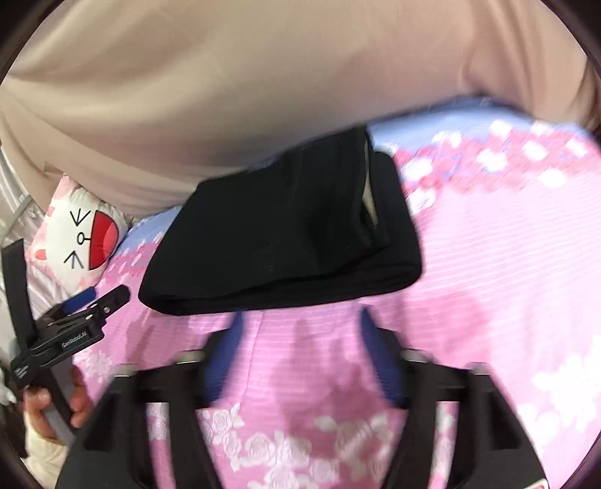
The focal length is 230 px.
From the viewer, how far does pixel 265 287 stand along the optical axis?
189mm

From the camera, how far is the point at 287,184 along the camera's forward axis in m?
0.230

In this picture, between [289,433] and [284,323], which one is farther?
[284,323]

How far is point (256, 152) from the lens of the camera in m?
0.353

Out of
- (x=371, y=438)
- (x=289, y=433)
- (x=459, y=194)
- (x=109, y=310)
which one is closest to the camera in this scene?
(x=371, y=438)

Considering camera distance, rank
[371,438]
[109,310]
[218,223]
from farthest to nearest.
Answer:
[218,223] → [109,310] → [371,438]

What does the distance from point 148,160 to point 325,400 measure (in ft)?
1.571

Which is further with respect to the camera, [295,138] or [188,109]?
[295,138]

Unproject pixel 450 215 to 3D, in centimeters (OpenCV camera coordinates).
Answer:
(13.4, -3.4, 17.8)

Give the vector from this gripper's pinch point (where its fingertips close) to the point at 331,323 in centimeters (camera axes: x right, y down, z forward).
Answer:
(2.1, 1.7, 4.3)

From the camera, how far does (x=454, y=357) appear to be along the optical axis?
114mm

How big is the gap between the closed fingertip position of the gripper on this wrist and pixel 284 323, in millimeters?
67

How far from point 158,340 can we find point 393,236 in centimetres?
29.0

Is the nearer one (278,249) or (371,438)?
(371,438)

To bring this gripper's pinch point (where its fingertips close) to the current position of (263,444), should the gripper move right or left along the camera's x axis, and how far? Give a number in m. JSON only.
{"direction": "left", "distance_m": 0.029}

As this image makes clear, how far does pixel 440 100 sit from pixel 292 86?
0.230 meters

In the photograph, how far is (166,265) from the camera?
0.766 feet

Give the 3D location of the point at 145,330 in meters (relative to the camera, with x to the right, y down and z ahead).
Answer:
(-0.225, 0.110, 0.266)

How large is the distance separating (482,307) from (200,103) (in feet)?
1.219

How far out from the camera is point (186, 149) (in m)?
0.333

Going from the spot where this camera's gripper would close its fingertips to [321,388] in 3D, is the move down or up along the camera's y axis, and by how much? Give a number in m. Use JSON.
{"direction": "down", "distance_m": 0.055}

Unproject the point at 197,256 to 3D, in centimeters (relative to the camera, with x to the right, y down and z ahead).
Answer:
(-10.6, 0.3, 22.1)

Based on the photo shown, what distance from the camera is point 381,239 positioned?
0.510ft

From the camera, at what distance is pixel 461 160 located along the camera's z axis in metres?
0.207

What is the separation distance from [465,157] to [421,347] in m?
0.223

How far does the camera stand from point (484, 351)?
0.105m

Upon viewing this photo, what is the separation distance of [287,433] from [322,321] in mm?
90
